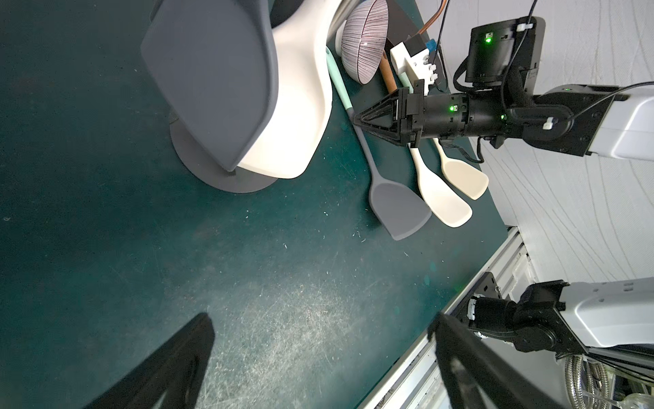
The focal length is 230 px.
**Tell the distance of the fingers tips to the grey spatula. Answer in cm.**
About 27.9 centimeters from the grey spatula.

